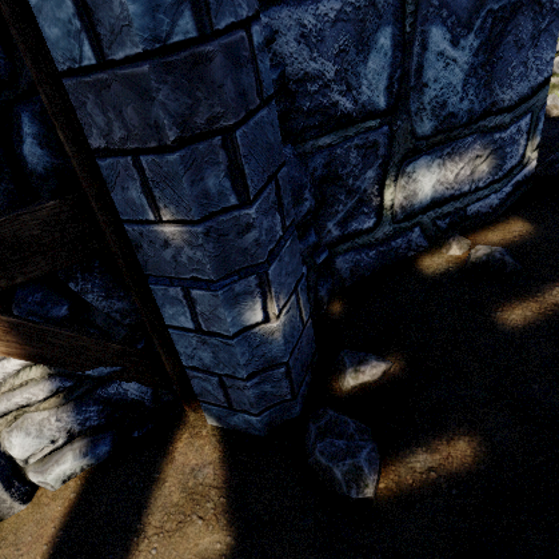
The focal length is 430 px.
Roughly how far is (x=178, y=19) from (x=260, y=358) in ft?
4.07

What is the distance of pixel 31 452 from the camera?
199 cm

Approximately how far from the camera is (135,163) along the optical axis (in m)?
1.32

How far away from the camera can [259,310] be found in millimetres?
1674

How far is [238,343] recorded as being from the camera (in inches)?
66.8

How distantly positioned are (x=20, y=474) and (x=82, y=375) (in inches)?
27.3

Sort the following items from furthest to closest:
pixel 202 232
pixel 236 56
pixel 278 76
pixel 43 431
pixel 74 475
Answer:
pixel 74 475 → pixel 43 431 → pixel 278 76 → pixel 202 232 → pixel 236 56

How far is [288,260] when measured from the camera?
1.77m

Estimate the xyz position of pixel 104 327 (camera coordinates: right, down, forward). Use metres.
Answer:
(-0.83, 0.23, 1.92)

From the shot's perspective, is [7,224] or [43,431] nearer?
[7,224]

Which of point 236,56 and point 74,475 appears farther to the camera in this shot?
point 74,475

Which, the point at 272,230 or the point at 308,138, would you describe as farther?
the point at 308,138

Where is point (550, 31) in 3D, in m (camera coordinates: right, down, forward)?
(1.44, -1.33, 2.51)

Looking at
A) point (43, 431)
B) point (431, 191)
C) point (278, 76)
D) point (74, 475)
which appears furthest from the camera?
point (431, 191)

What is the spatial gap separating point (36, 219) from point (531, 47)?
257 centimetres

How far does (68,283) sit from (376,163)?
1.62 meters

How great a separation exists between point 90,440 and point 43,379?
1.55ft

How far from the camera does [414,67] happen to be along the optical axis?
2.11m

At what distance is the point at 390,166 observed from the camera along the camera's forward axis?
2.33m

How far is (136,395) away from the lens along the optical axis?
2.13 meters

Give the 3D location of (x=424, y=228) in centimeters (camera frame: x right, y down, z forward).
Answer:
(84, -30, 264)

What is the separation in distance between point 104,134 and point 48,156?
0.38m

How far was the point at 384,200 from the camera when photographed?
2.42 m
